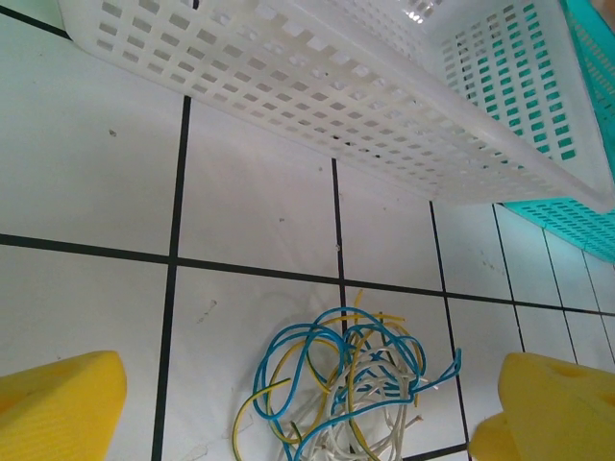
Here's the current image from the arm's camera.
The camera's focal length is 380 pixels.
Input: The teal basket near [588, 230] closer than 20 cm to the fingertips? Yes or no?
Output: No.
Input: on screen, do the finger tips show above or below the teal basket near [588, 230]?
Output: Below.
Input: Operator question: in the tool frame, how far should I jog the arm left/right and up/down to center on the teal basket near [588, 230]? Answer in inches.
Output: 11.4 in right and 3.8 in down.
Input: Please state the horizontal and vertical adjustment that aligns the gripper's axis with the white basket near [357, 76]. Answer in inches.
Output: 0.7 in right and 2.4 in up.
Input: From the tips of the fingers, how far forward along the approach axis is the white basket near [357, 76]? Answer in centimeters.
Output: Approx. 9.1 cm.
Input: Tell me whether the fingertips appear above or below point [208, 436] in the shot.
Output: Above.
